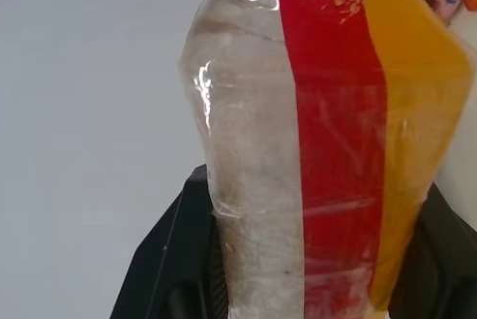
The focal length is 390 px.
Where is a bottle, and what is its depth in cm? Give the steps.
Position in the image: (340, 187)
Opposite edges: (201, 133), (452, 133)
Size in the image = 452 - 201 = 251 px
Real size ≈ 4.1 cm
Distance from the camera = focal length · real size / size in the image = 390 · 4.1 / 251 = 6.4 cm
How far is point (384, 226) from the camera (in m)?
0.07
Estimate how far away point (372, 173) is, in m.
0.06
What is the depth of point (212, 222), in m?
0.07
